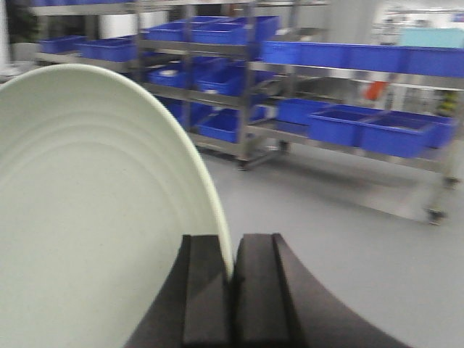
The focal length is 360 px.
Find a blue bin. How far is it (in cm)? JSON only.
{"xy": [293, 109], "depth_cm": 259.3}
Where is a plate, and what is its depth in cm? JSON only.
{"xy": [105, 181], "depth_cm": 17.0}
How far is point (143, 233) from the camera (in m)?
0.16
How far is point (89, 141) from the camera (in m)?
0.17
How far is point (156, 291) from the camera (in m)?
0.16
